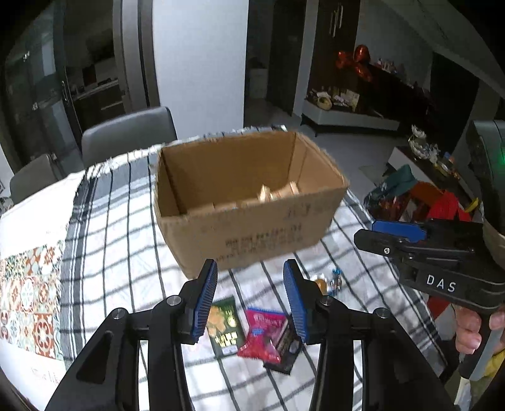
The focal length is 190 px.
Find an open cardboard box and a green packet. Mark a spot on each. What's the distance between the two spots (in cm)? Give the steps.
Open cardboard box: at (252, 221), depth: about 21.1 cm
Green packet: at (223, 326), depth: about 23.4 cm
Difference across the image: about 15.0 cm
Depth difference = 23.4 - 21.1 = 2.3 cm
Distance = sqrt(difference across the image^2 + depth difference^2) = sqrt(15.0^2 + 2.3^2) = 15.2 cm
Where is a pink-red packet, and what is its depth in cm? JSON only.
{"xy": [264, 332], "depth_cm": 21.9}
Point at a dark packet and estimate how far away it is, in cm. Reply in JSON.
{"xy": [284, 351], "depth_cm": 21.4}
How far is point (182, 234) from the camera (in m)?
0.190
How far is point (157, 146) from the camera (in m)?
0.542
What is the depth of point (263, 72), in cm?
271.1
